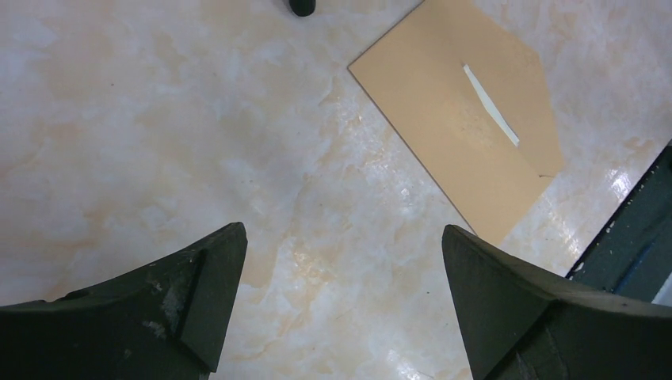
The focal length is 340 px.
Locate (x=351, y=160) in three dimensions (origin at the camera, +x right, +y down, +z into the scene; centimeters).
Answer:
(0.8, -2.4, 28.0)

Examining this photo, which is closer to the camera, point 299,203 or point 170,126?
point 170,126

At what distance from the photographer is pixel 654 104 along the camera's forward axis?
0.408 meters

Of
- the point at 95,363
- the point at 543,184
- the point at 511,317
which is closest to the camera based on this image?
the point at 95,363

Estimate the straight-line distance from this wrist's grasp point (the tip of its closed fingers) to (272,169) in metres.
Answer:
0.127

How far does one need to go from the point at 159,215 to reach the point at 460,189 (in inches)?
9.84

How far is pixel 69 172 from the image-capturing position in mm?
216

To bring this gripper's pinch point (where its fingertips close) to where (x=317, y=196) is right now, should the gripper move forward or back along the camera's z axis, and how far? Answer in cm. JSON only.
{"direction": "forward", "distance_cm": 12.2}

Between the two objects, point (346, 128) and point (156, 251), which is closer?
point (156, 251)

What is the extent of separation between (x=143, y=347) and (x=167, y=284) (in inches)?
0.60

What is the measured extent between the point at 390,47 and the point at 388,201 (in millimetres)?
130

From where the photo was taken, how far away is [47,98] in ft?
0.693

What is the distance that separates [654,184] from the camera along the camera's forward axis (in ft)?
1.343

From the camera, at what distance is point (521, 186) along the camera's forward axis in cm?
34.1

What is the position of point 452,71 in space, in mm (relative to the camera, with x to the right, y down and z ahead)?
(100, -108, 310)

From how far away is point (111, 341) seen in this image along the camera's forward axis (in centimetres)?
6.5

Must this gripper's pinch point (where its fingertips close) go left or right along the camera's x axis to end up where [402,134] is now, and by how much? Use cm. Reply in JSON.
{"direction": "right", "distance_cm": 5.3}

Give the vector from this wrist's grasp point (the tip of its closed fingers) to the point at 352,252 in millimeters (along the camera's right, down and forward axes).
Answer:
(9, 32, 134)

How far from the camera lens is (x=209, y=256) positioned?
0.364 ft

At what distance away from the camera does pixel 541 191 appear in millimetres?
351

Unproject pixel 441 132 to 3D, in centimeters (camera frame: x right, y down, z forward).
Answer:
(9.0, -5.2, 30.8)

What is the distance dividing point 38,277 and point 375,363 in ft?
0.829

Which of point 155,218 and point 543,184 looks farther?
point 543,184

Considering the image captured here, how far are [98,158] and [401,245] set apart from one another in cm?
23.4

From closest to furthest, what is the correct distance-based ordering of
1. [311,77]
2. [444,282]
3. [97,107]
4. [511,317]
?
[511,317]
[97,107]
[311,77]
[444,282]

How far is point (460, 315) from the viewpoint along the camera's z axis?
0.408ft

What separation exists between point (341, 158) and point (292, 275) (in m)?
0.100
